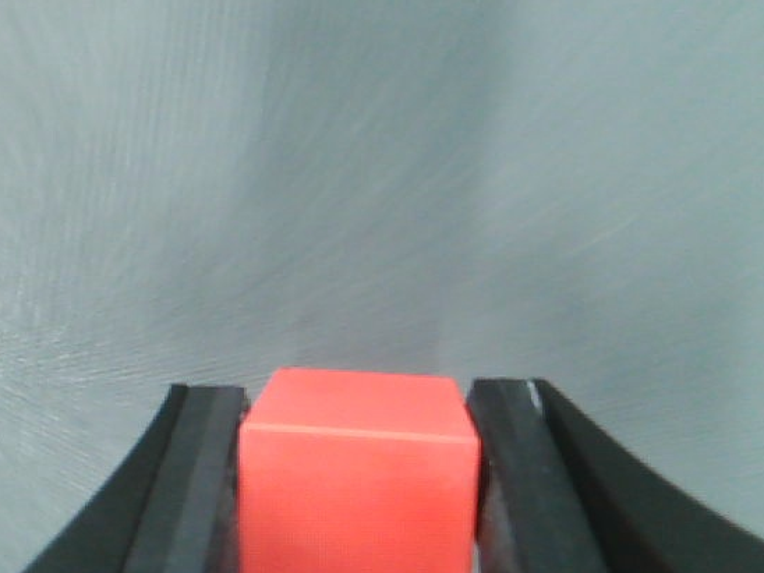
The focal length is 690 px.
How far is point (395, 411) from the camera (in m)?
0.107
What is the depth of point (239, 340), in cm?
15.9
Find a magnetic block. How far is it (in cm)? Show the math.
Location: (360, 460)
Edges: (239, 483), (477, 483)
Size in pixels = 477 − 239 = 238 px
Actual size ≈ 3.3 cm
Depth = focal length × actual size ÷ size in pixels = 690 × 3.3 ÷ 238 = 9.6 cm
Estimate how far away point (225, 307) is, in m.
0.160
